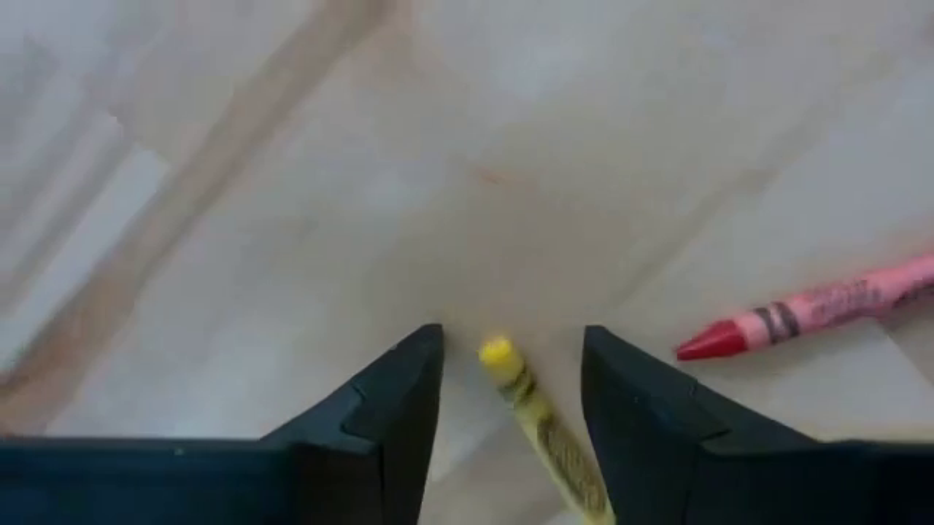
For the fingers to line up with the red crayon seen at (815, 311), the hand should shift 7 cm to the right.
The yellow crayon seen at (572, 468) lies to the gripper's right.
